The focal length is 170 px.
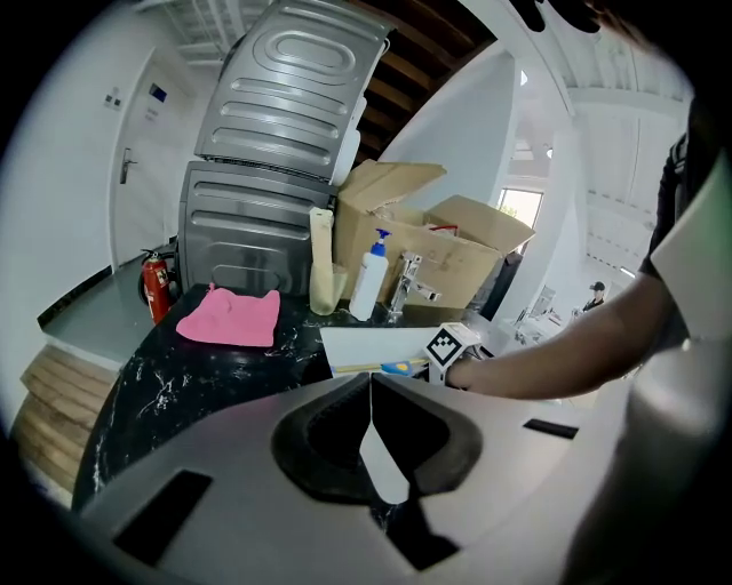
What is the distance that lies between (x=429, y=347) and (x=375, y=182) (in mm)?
534

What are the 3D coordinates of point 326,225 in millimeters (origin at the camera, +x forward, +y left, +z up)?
(276, 66, 108)

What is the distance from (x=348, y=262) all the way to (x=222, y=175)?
1.623 feet

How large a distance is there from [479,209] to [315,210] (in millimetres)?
895

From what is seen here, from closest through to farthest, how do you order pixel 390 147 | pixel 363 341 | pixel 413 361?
pixel 363 341
pixel 413 361
pixel 390 147

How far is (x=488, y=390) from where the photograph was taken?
20.9 cm

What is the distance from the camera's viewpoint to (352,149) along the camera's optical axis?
1.743 feet

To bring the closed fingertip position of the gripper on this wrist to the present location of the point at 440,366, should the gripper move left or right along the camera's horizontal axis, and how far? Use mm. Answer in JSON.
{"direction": "right", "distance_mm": 123}

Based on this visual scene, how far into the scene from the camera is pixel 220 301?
259 millimetres

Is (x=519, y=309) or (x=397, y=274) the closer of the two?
(x=397, y=274)

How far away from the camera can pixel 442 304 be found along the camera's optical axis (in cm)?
62.7

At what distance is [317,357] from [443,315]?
0.471 m

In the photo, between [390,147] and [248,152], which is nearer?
[248,152]

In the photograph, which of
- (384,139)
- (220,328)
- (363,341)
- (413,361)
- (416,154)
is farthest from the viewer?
(384,139)

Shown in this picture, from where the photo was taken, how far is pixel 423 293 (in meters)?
0.364

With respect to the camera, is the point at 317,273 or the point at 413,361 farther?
the point at 413,361

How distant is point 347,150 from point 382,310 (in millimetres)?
571

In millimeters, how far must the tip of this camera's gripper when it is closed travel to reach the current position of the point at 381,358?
320

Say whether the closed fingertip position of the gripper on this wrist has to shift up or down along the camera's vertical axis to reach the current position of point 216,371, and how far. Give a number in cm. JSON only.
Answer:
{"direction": "down", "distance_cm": 4.8}

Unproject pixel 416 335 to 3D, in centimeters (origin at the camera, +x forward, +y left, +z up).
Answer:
(44.8, -13.8, -12.4)

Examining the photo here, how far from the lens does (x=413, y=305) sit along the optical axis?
564 millimetres

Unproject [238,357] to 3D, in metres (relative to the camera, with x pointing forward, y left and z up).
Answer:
(0.194, 0.172, -0.091)

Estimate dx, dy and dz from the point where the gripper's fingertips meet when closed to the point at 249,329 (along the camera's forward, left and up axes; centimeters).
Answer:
(12.0, 18.4, -0.7)

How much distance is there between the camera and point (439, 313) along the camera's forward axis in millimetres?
574

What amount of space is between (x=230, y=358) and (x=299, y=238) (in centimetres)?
47.6

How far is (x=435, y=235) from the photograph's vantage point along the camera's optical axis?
443 mm

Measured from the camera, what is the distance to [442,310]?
61.0 cm
